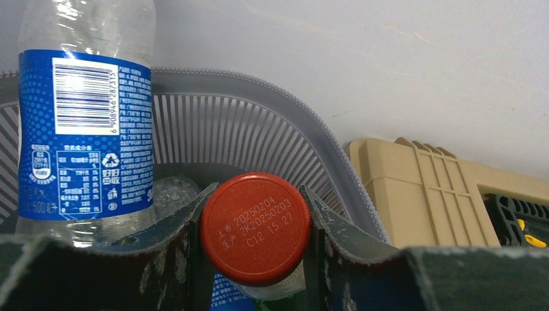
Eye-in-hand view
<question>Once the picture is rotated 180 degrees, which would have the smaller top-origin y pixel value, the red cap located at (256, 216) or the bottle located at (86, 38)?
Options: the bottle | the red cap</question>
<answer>the red cap</answer>
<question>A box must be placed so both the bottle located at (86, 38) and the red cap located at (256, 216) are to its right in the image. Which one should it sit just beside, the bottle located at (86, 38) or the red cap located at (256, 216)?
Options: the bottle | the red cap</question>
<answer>the bottle</answer>
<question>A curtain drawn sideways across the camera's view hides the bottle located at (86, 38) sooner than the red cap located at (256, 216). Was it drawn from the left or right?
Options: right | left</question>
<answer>left</answer>
